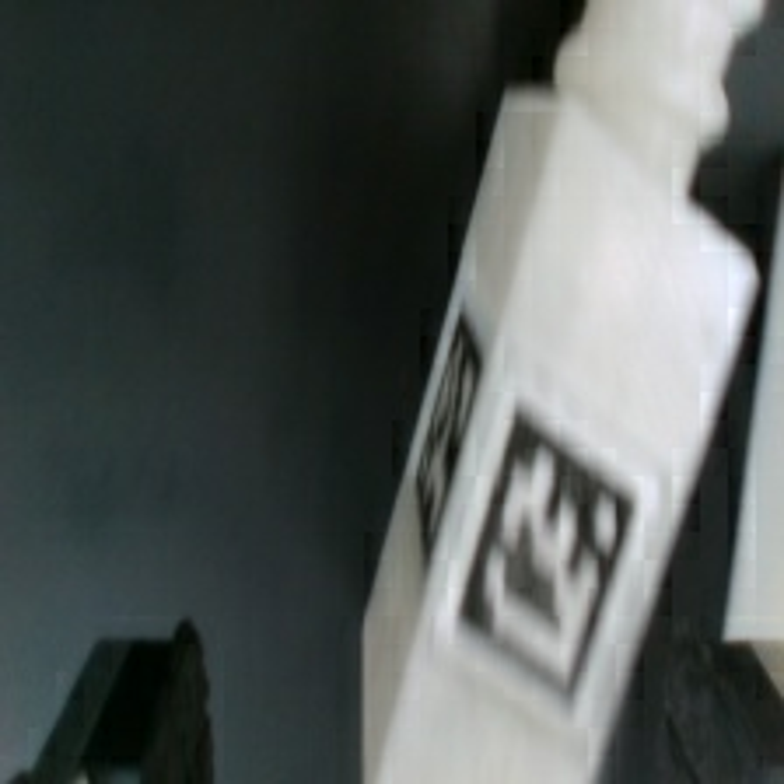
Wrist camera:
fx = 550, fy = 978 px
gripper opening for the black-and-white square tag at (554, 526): 19 millimetres.
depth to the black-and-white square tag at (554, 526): 80 millimetres.
